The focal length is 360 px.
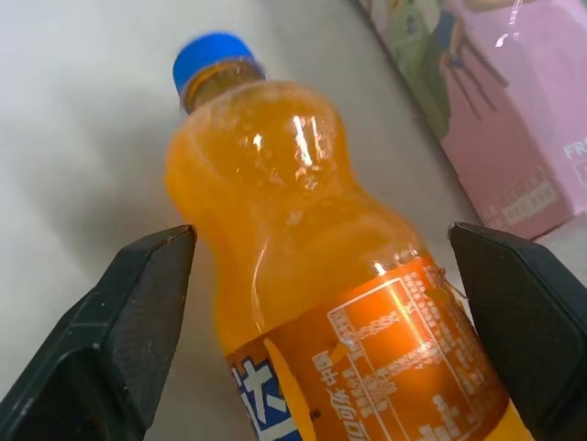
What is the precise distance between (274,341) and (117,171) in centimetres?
8.5

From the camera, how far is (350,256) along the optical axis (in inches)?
2.98

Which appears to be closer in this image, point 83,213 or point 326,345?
point 326,345

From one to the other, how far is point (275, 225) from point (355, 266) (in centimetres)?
2.1

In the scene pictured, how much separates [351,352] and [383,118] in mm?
105

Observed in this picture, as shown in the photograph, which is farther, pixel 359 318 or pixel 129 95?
pixel 129 95

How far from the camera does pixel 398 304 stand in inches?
2.76

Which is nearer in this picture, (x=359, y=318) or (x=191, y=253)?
(x=359, y=318)

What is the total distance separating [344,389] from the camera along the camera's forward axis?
0.068m

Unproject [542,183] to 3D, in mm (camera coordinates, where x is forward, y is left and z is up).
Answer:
(106, -73, 11)

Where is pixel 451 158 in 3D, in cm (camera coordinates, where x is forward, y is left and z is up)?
(14.0, -6.1, 2.4)

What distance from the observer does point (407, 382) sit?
2.63 inches

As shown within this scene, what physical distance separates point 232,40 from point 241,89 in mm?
25

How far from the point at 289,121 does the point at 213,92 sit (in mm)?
28

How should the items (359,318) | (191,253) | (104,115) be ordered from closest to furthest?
(359,318)
(191,253)
(104,115)

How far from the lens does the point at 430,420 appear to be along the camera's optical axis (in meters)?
0.066

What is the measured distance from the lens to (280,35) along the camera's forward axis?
15.9cm

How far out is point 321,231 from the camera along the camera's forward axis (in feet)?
0.267

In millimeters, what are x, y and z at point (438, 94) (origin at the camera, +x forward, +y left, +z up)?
(142, -57, 50)

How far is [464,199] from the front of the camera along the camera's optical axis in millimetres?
134

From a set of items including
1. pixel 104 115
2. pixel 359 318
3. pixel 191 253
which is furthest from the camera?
pixel 104 115

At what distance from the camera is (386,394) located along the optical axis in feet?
0.218

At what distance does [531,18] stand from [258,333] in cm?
12.3
